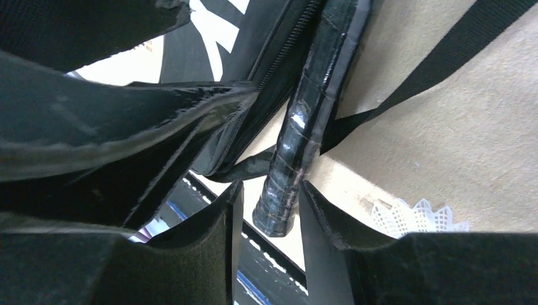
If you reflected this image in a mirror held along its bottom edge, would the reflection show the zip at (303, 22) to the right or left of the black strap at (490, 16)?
left
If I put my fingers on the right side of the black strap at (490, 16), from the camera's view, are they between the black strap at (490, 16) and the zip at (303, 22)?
no
